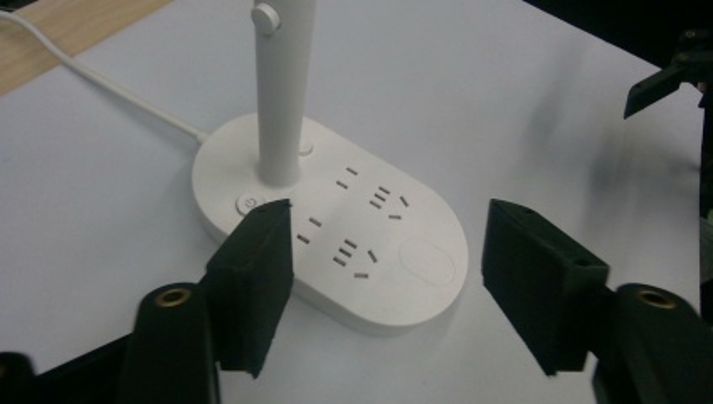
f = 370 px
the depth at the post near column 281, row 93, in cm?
15.8 cm
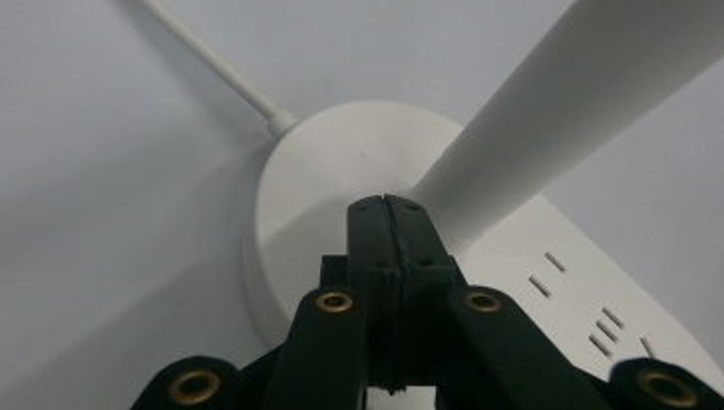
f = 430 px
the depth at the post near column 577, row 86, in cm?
7.4 cm
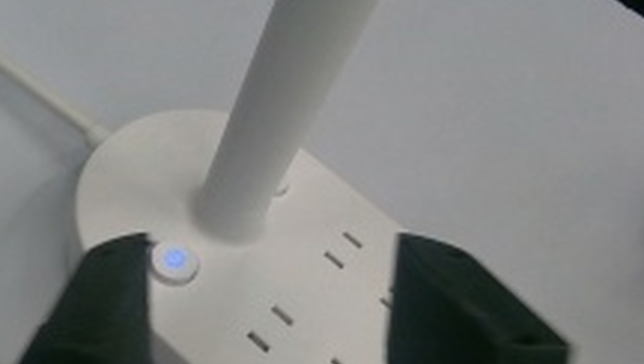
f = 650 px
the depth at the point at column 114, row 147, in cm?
21.8 cm
